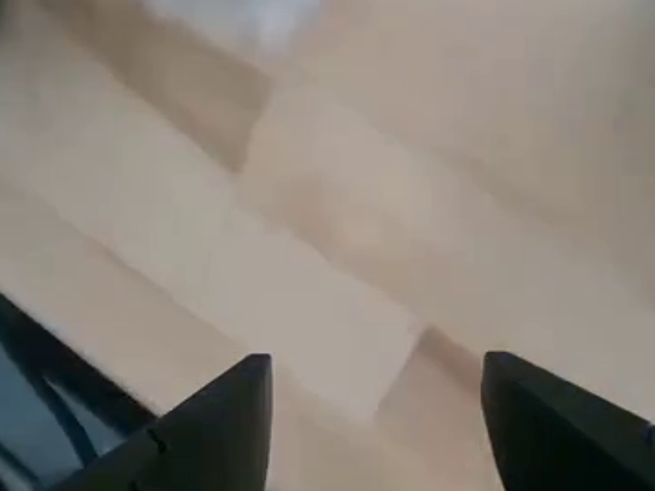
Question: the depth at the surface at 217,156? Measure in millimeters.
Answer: Its depth is about 179 millimeters.

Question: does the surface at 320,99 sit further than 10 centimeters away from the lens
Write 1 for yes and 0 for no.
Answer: 1

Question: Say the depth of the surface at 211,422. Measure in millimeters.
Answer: Somewhere near 75 millimeters.

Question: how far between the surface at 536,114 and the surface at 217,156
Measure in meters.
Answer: Looks like 0.091 meters.

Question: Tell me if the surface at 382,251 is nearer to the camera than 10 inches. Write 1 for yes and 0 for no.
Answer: 1

